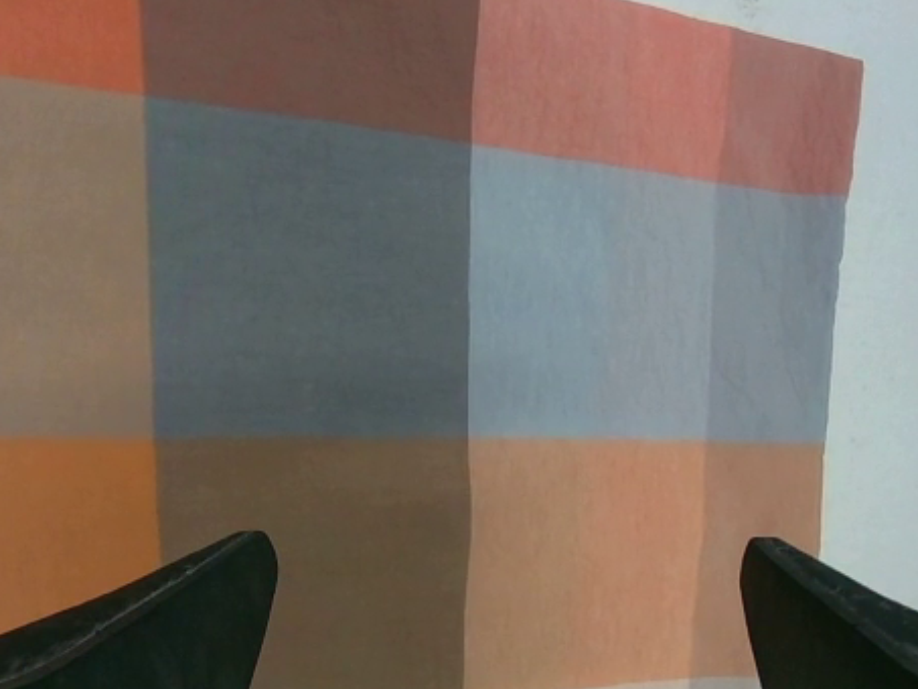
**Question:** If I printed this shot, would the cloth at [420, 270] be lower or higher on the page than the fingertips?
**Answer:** higher

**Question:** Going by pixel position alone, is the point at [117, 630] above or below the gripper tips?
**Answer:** below

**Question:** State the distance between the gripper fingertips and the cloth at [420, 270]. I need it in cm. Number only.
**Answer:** 15.3

